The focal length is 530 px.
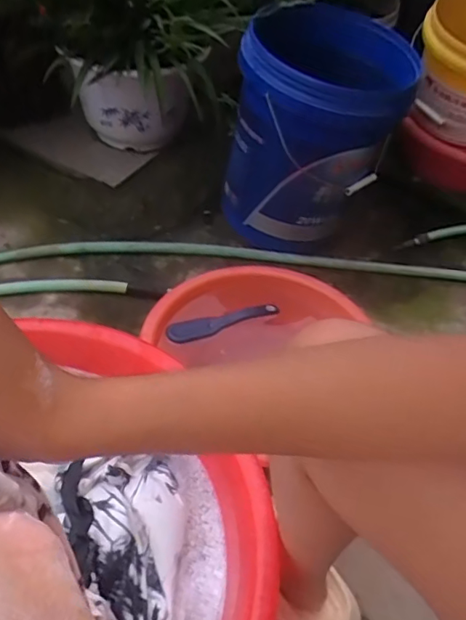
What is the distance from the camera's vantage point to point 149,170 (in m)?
1.101

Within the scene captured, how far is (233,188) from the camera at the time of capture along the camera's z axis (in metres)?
1.076

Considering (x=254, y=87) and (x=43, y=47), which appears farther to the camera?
(x=43, y=47)

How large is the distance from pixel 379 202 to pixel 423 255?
14.6cm

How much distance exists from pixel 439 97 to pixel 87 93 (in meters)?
0.696

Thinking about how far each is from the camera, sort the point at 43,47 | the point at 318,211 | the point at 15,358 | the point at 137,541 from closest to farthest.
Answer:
the point at 15,358
the point at 137,541
the point at 318,211
the point at 43,47

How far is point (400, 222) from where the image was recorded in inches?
45.80

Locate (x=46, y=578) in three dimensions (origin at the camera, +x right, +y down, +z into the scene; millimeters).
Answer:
(-59, 84, 165)

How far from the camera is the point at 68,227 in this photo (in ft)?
3.565

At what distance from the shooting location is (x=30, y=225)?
43.40 inches

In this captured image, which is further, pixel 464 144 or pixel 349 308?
pixel 464 144

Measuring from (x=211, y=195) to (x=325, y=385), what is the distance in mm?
921

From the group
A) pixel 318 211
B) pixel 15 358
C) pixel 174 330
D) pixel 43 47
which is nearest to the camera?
pixel 15 358

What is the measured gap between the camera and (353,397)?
0.832 ft

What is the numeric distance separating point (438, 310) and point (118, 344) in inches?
25.85

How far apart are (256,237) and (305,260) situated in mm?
111

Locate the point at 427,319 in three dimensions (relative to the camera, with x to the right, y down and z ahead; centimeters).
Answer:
(37.7, 1.8, 103.9)

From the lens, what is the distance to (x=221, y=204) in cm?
112.4

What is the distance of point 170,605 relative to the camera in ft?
1.817

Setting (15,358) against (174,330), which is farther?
(174,330)

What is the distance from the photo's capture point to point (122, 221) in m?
1.100

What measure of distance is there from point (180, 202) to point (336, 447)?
923 millimetres

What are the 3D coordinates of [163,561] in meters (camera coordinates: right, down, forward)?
(-0.076, 0.274, 0.575)
